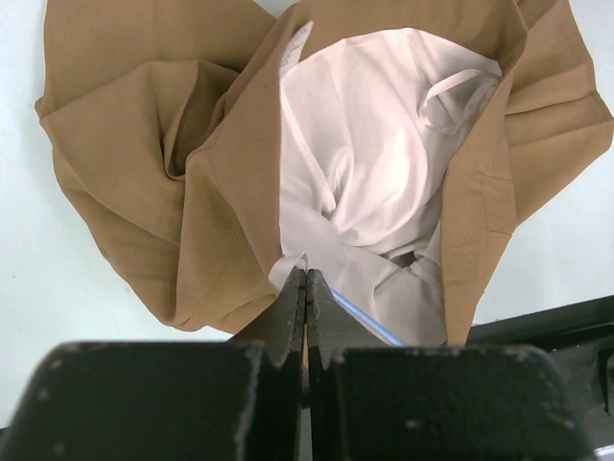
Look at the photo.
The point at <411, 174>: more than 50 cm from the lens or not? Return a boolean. false
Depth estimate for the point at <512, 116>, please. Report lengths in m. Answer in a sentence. Seen from the camera, the point at <512, 116> lies at a depth of 0.300 m.
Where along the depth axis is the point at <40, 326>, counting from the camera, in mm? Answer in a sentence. Looking through the camera, the point at <40, 326> is about 299 mm away.
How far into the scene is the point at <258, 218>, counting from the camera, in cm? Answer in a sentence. Seen from the camera, the point at <258, 218> lies at a depth of 16.5 cm.
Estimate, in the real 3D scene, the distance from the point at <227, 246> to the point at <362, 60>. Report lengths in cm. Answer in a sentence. A string stretched from the point at <227, 246> to the point at <362, 60> would measure 13.9 cm.
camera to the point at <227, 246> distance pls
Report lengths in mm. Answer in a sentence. The distance from the camera to the point at <227, 246> is 215 mm.
